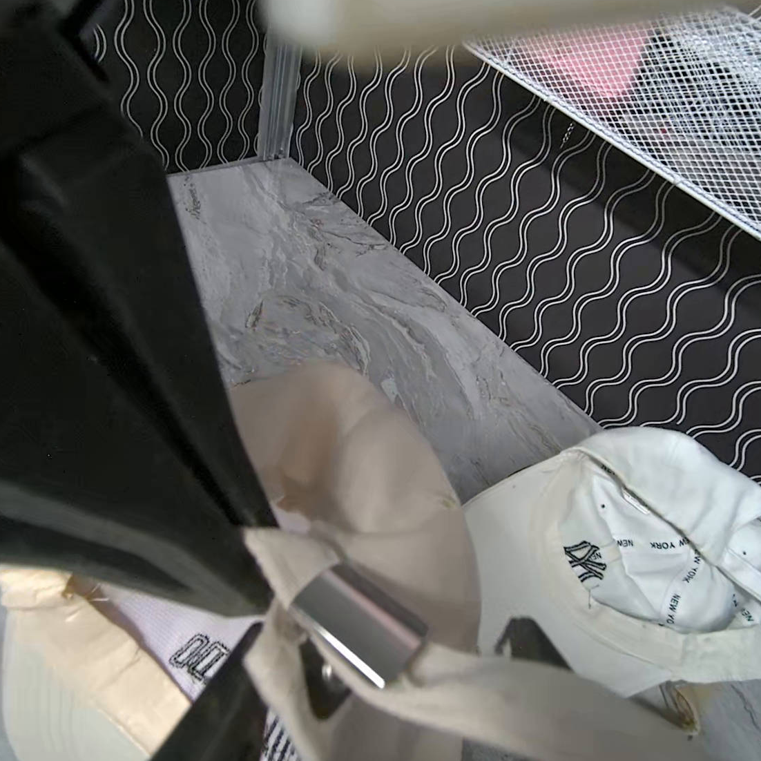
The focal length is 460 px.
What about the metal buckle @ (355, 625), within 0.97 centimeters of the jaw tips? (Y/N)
N
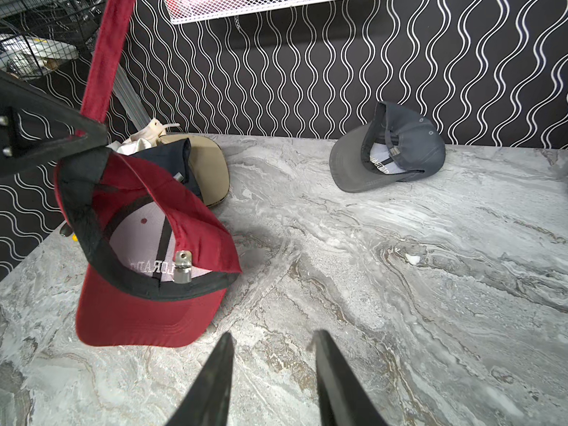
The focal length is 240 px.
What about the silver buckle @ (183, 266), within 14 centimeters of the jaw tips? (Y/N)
N
